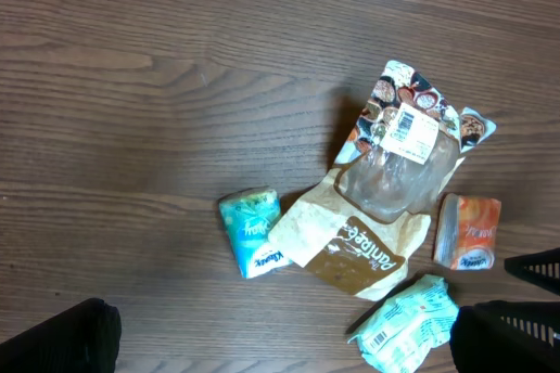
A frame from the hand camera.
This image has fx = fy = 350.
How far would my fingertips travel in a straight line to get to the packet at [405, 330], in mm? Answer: The fingertips are 310 mm from the packet at [405, 330].
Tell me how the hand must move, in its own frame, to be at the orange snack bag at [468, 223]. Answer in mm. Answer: The fingertips will meet the orange snack bag at [468, 223] after a gripper-frame move of 186 mm to the right, 107 mm down and 233 mm forward.
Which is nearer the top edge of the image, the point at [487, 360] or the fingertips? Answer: The fingertips are nearer the top of the image than the point at [487, 360].
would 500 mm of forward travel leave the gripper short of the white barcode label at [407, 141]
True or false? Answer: False
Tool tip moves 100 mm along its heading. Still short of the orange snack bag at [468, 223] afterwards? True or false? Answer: True
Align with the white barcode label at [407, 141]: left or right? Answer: Right, no doubt.
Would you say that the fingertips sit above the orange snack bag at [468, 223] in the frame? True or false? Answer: False.
